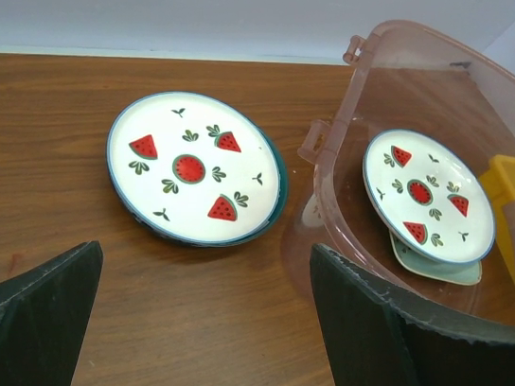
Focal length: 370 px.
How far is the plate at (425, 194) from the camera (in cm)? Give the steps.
Real size ≈ 20.4 cm
Edge pixels: (371, 141), (485, 254)
Size in the image = √((485 − 371)² + (254 − 141)²) = 161 px
Depth = focal length × real size ÷ size in the image = 370 × 20.4 ÷ 161 = 46.9 cm
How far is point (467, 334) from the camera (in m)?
0.062
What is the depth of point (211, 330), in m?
0.375
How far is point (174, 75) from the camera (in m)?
0.546
